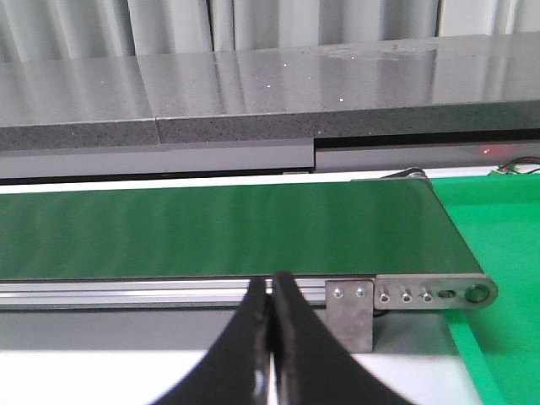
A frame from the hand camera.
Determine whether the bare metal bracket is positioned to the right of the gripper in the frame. Yes
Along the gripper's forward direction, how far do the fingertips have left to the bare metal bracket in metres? Approximately 0.155 meters
